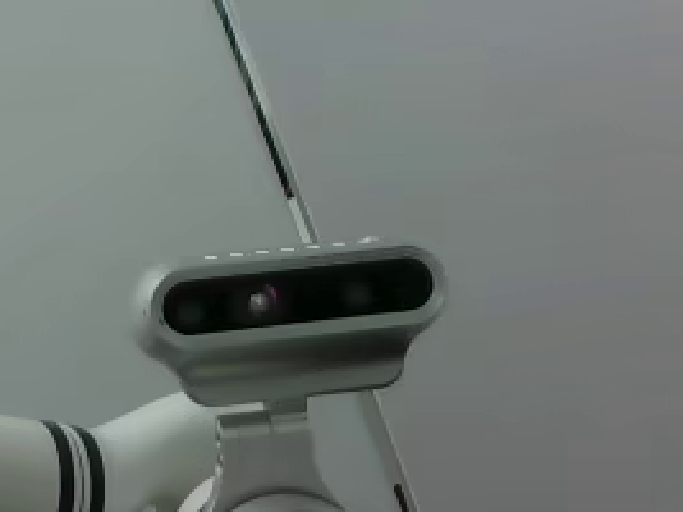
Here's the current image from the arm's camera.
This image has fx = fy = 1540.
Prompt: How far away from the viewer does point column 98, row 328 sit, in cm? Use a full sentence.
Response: Seen from the camera, point column 98, row 328 lies at a depth of 70.0 centimetres.

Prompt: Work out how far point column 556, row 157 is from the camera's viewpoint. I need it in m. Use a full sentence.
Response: Point column 556, row 157 appears at a camera distance of 0.714 metres.

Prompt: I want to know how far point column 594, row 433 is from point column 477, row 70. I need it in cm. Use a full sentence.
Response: The 3D distance between point column 594, row 433 and point column 477, row 70 comes to 17.1 centimetres.

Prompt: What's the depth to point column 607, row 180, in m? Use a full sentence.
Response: Point column 607, row 180 has a depth from the camera of 0.713 metres.

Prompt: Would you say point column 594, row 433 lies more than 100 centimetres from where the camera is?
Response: nope

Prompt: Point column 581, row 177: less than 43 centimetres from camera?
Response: nope

